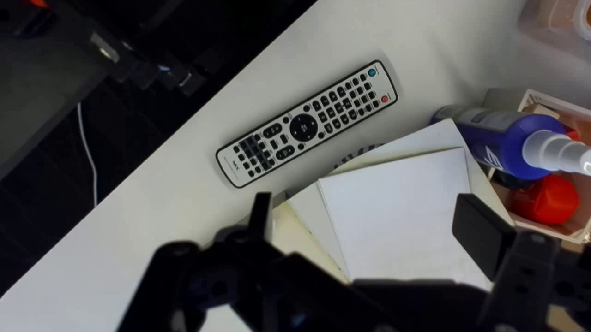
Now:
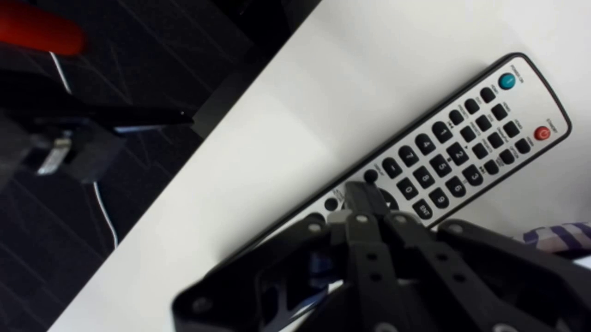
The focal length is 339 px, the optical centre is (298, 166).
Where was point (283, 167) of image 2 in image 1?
[263, 99]
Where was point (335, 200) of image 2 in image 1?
[288, 118]
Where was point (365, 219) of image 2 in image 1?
on the gripper
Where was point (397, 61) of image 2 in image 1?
[325, 55]
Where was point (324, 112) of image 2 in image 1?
[287, 74]
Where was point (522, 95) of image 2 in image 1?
[377, 80]
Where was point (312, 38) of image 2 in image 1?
[286, 37]
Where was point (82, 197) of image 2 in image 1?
[67, 131]
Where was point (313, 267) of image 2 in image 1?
on the gripper
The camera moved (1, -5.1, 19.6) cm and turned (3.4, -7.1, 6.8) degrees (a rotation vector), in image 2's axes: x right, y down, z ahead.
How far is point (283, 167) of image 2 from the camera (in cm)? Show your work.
Match in image 1: (263, 99)
Lens distortion: small
Corrected for the turn = (263, 99) rotated by (-3.4, 7.1, -6.8) degrees = (299, 122)
Disparity in y = 122 - 167 = -45 px
Pixels from centre = 122 - 166 = -44 px
Depth = (focal length · move down - pixels from centre · move ahead) / disparity = (339 · (-5.1) - (-44) · 19.6) / (-45) = (-1728.9 - (-862.4)) / (-45) = -866.5 / (-45) = 19.3 cm
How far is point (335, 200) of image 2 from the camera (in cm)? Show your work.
Match in image 1: (288, 118)
Lens distortion: small
Corrected for the turn = (288, 118) rotated by (-3.4, 7.1, -6.8) degrees = (326, 137)
Disparity in y = 137 - 200 = -63 px
Pixels from centre = 137 - 166 = -29 px
Depth = (focal length · move down - pixels from centre · move ahead) / disparity = (339 · (-5.1) - (-29) · 19.6) / (-63) = (-1728.9 - (-568.4)) / (-63) = -1160.5 / (-63) = 18.4 cm
